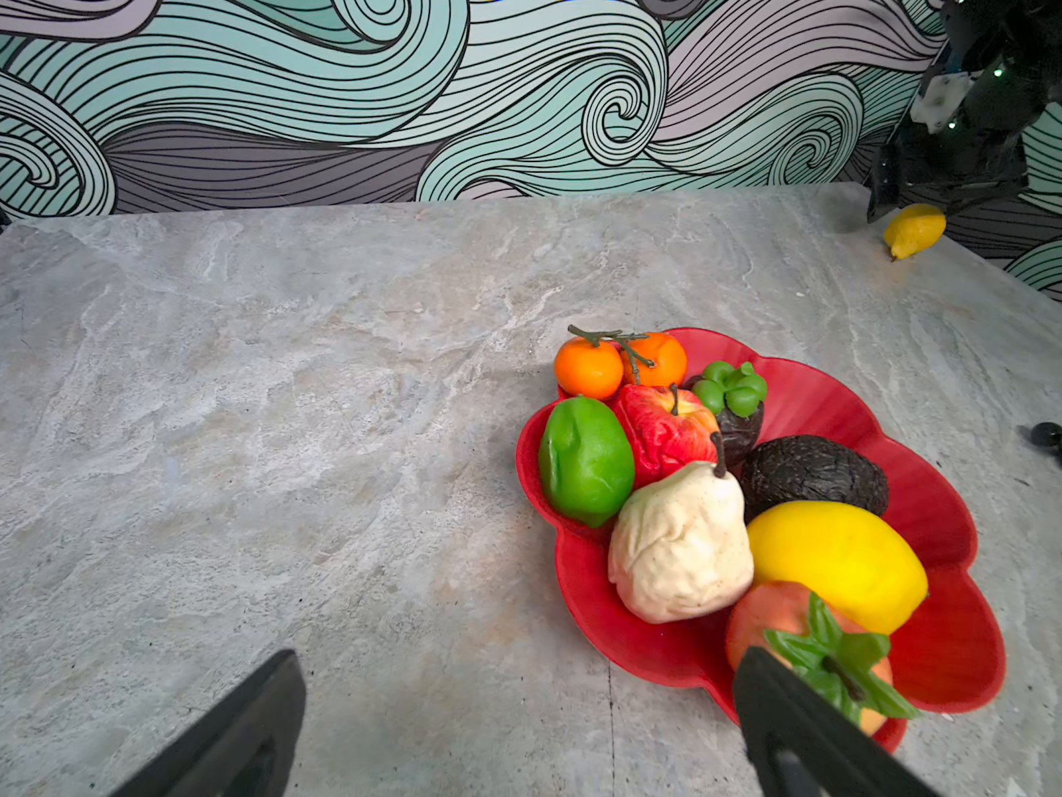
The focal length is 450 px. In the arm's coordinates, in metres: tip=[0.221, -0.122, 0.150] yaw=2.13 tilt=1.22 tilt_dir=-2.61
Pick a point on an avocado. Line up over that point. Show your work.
Avocado: pixel (796, 469)
Going straight down, the gripper lands at: (491, 770)
Error right in the image ≈ 0.173 m
Error up in the image ≈ 0.128 m
Image right, in the arm's axes = (cos(yaw), sin(yaw)) = (cos(2.13), sin(2.13)) = (-0.531, 0.848)
Image up, in the arm's axes = (-sin(yaw), cos(yaw)) = (-0.848, -0.531)
Move = error right * image right + error up * image up = 0.173 * (-0.531, 0.848) + 0.128 * (-0.848, -0.531) = (-0.200, 0.079) m
Target = tip + move = (0.221, -0.122) + (-0.200, 0.079) = (0.021, -0.043) m
Distance to move = sqrt((-0.200)^2 + 0.079^2) = 0.215 m
Lined up before moving (within 0.02 m)? 0.215 >= 0.02, so no
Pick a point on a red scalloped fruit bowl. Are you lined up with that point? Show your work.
Red scalloped fruit bowl: pixel (946, 649)
Going straight down, the gripper lands at: (491, 770)
Error right in the image ≈ 0.214 m
Error up in the image ≈ 0.039 m
Image right, in the arm's axes = (cos(yaw), sin(yaw)) = (cos(2.13), sin(2.13)) = (-0.531, 0.848)
Image up, in the arm's axes = (-sin(yaw), cos(yaw)) = (-0.848, -0.531)
Move = error right * image right + error up * image up = 0.214 * (-0.531, 0.848) + 0.039 * (-0.848, -0.531) = (-0.147, 0.161) m
Target = tip + move = (0.221, -0.122) + (-0.147, 0.161) = (0.074, 0.039) m
Distance to move = sqrt((-0.147)^2 + 0.161^2) = 0.218 m
Lined up (within 0.02 m)? 0.218 >= 0.02, so no
